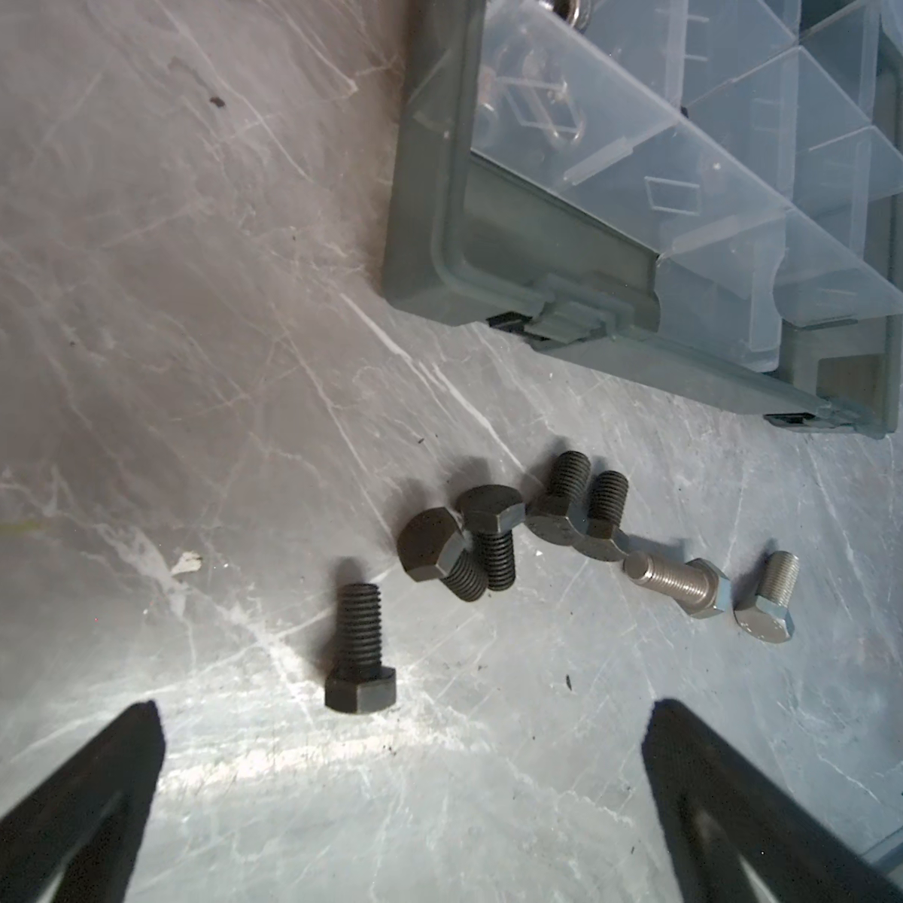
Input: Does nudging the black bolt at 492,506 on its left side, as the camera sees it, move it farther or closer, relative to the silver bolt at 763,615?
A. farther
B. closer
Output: B. closer
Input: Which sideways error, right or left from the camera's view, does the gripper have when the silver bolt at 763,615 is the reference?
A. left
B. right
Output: A. left
